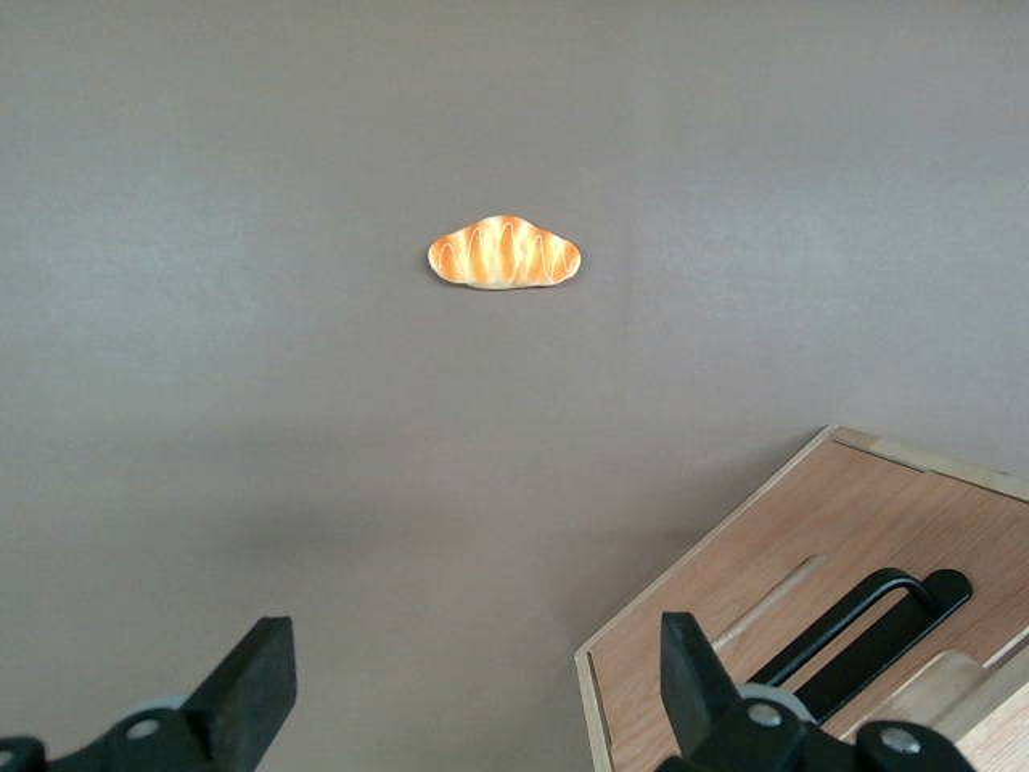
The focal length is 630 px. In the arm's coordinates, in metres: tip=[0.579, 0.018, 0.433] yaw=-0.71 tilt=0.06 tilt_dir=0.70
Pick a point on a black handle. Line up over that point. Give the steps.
Black handle: pixel (893, 639)
Spot straight below the gripper: (499, 398)
Gap right in the picture ≈ 0.230 m
Gap up in the picture ≈ -0.114 m
Picture right, in the arm's axes = (cos(yaw), sin(yaw)) = (cos(-0.71), sin(-0.71)) = (0.758, -0.652)
Picture up, in the arm's axes = (-sin(yaw), cos(yaw)) = (0.652, 0.758)
Move = gap right × picture right + gap up × picture up = 0.230 × (0.758, -0.652) + (-0.114) × (0.652, 0.758) = (0.100, -0.236) m
Goal = tip + move = (0.579, 0.018) + (0.100, -0.236) = (0.679, -0.218) m
Distance to move = √(0.100² + (-0.236)²) = 0.256 m
Lined up before moving (within 0.02 m)? 0.256 ≥ 0.02, so no
